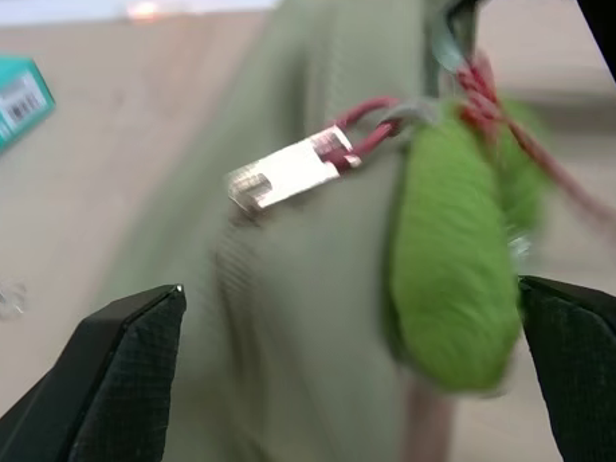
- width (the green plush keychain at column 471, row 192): 2.1 cm
